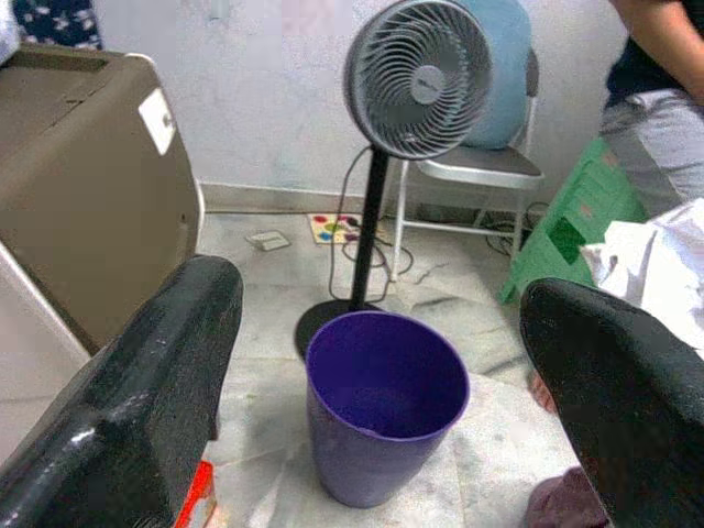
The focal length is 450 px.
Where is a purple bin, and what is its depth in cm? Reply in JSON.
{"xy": [387, 382], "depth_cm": 90.2}
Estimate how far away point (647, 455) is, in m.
0.063
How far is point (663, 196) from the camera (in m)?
0.840
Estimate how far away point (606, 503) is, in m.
0.074
